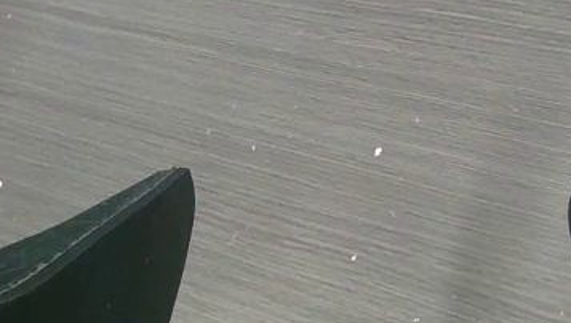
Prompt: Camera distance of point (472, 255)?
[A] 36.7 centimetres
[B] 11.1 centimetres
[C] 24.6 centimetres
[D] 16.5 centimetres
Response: A

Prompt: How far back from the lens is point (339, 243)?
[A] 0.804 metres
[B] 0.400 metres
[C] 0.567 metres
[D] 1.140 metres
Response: B

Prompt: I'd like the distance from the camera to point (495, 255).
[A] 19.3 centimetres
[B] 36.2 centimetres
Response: B

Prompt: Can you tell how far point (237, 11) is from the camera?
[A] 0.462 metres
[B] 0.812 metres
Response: A

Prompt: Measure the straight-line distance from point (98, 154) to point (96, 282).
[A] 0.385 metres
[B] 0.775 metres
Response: A

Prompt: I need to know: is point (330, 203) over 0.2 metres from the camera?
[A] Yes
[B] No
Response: A

